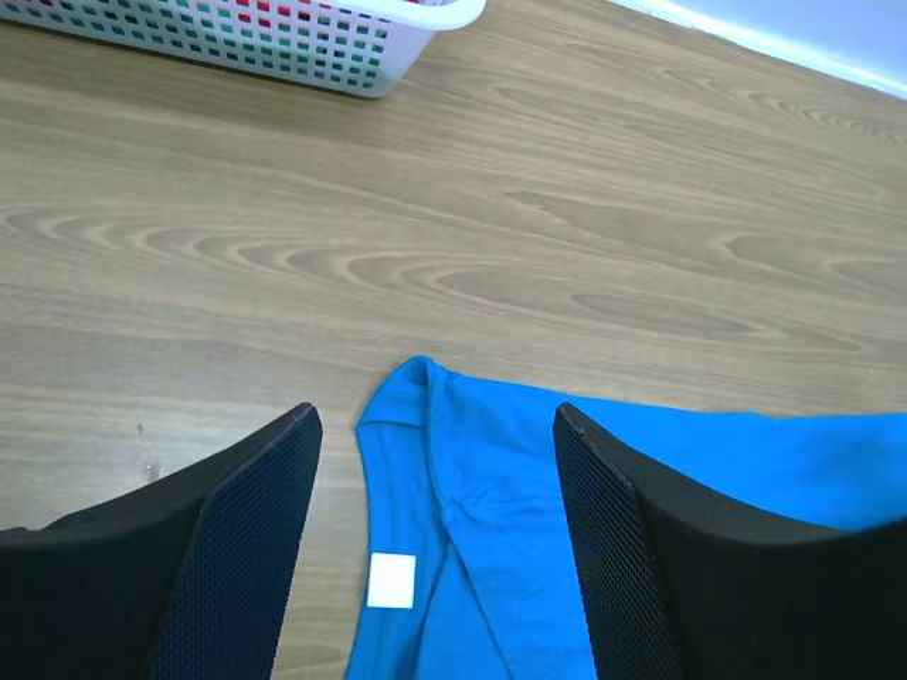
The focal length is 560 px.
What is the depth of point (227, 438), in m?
0.288
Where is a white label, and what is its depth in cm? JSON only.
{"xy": [391, 573], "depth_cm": 28.4}
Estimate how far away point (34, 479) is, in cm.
25.8
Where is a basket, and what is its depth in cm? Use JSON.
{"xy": [345, 46], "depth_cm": 31.8}
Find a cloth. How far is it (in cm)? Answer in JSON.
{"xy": [458, 446], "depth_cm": 31.5}
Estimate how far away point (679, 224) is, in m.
0.434
